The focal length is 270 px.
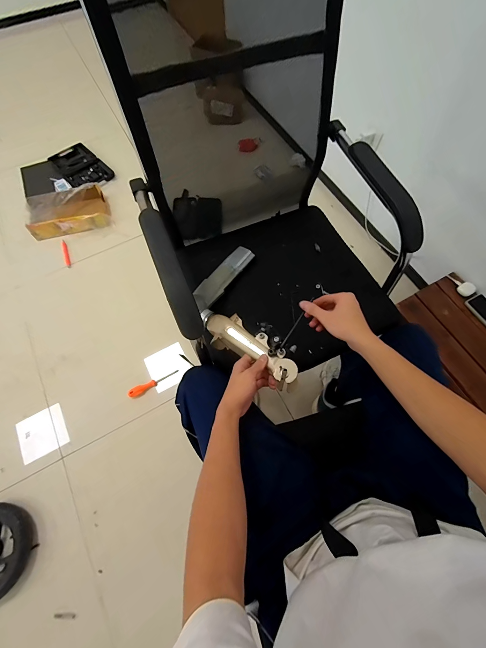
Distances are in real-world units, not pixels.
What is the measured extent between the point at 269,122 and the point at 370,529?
1880mm

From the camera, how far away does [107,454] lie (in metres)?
0.994

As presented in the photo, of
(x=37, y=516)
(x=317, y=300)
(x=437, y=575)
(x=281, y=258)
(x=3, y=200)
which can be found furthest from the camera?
(x=3, y=200)

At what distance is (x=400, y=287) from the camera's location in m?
1.273

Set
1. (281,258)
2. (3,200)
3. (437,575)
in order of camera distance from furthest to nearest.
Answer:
1. (3,200)
2. (281,258)
3. (437,575)

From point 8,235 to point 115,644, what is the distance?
1.701 m

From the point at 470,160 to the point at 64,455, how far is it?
159.0 cm

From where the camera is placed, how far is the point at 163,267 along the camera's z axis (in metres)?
0.506

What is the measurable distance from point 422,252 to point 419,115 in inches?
19.90

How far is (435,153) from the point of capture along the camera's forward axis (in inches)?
31.93

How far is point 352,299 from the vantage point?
48.0 centimetres

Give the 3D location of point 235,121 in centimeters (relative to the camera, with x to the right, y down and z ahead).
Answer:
(-4.5, -120.5, 161.5)

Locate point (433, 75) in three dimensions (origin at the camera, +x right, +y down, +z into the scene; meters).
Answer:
(0.492, -0.644, 0.704)

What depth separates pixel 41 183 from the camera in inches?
57.47

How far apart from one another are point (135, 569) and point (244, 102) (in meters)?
2.179

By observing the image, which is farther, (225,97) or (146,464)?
(225,97)

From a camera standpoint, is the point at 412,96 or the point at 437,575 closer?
the point at 437,575

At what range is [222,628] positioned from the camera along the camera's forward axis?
0.759 feet

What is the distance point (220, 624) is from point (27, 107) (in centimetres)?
255.3

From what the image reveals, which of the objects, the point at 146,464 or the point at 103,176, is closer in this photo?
the point at 146,464

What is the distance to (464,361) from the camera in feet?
2.998

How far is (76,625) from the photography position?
81.7 centimetres

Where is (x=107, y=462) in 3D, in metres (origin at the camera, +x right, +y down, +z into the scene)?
(-0.491, 0.501, 0.983)
